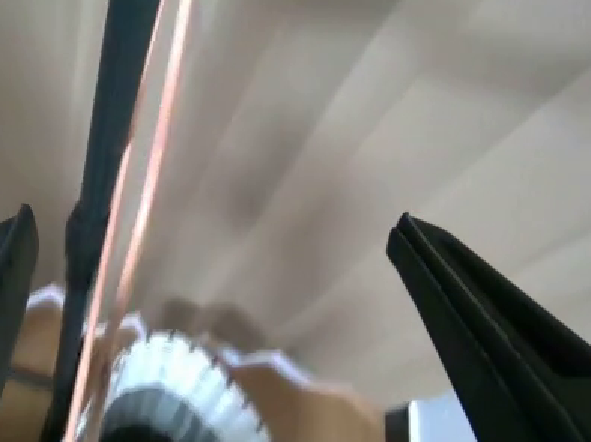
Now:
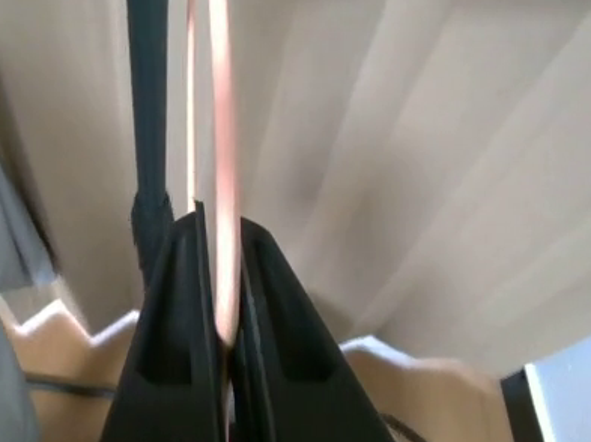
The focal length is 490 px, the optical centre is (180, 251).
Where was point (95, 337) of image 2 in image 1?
hidden
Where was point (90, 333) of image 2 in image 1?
hidden
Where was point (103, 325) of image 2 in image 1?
hidden
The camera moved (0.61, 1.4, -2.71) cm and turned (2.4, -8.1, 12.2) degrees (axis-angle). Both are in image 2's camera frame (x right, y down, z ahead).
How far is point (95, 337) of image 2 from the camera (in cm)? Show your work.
Match in image 1: hidden, so can't triangulate
Depth by eye ≈ 112.9 cm
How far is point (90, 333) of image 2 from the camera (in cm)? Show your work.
Match in image 1: hidden, so can't triangulate
Depth by eye ≈ 112.9 cm
